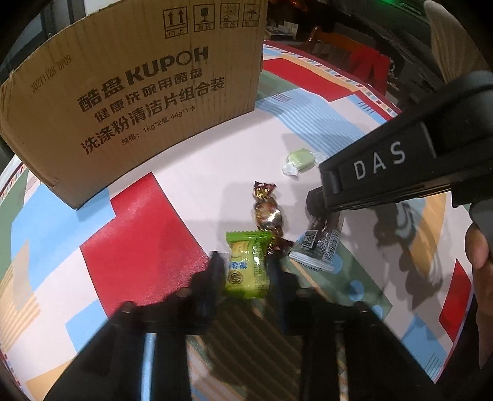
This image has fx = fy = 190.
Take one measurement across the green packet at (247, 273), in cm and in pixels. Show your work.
Actual size ≈ 4.2 cm
Opposite edges: (247, 298), (249, 231)
Apparent size = √((249 - 247)² + (298 - 231)²) = 67 px
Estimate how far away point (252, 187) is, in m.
0.152
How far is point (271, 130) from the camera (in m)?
0.185
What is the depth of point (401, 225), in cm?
14.3
